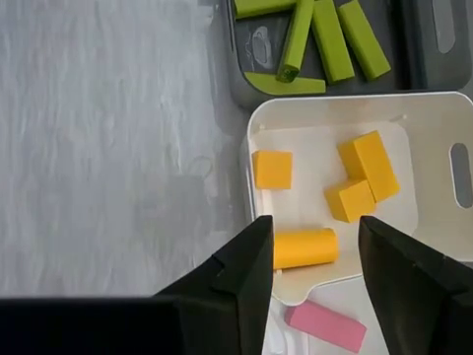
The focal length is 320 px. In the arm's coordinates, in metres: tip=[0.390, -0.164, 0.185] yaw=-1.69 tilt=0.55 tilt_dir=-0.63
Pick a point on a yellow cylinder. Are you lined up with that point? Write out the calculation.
Yellow cylinder: pixel (304, 248)
Going straight down, the gripper lands at: (234, 222)
Gap right in the image ≈ 0.054 m
Gap up in the image ≈ -0.021 m
Image right, in the arm's axes = (cos(yaw), sin(yaw)) = (cos(-1.69), sin(-1.69)) = (-0.119, -0.993)
Image up, in the arm's axes = (-sin(yaw), cos(yaw)) = (0.993, -0.119)
Move = gap right × image right + gap up × image up = 0.054 × (-0.119, -0.993) + (-0.021) × (0.993, -0.119) = (-0.027, -0.051) m
New position = tip + move = (0.390, -0.164) + (-0.027, -0.051) = (0.363, -0.215) m
Length of the move = √((-0.027)² + (-0.051)²) = 0.058 m
Lined up (within 0.02 m)? 0.058 ≥ 0.02, so no
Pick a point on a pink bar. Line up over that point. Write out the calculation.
Pink bar: pixel (324, 326)
Going straight down, the gripper lands at: (234, 222)
Gap right in the image ≈ 0.081 m
Gap up in the image ≈ -0.093 m
Image right, in the arm's axes = (cos(yaw), sin(yaw)) = (cos(-1.69), sin(-1.69)) = (-0.119, -0.993)
Image up, in the arm's axes = (-sin(yaw), cos(yaw)) = (0.993, -0.119)
Move = gap right × image right + gap up × image up = 0.081 × (-0.119, -0.993) + (-0.093) × (0.993, -0.119) = (-0.102, -0.069) m
New position = tip + move = (0.390, -0.164) + (-0.102, -0.069) = (0.288, -0.233) m
Length of the move = √((-0.102)² + (-0.069)²) = 0.123 m
Lined up already (within 0.02 m)? 0.123 ≥ 0.02, so no
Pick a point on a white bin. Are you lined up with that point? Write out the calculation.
White bin: pixel (460, 231)
Going straight down, the gripper lands at: (234, 222)
Gap right in the image ≈ 0.193 m
Gap up in the image ≈ -0.007 m
Image right, in the arm's axes = (cos(yaw), sin(yaw)) = (cos(-1.69), sin(-1.69)) = (-0.119, -0.993)
Image up, in the arm's axes = (-sin(yaw), cos(yaw)) = (0.993, -0.119)
Move = gap right × image right + gap up × image up = 0.193 × (-0.119, -0.993) + (-0.007) × (0.993, -0.119) = (-0.030, -0.191) m
New position = tip + move = (0.390, -0.164) + (-0.030, -0.191) = (0.360, -0.355) m
Length of the move = √((-0.030)² + (-0.191)²) = 0.193 m
Lined up (within 0.02 m)? 0.193 ≥ 0.02, so no
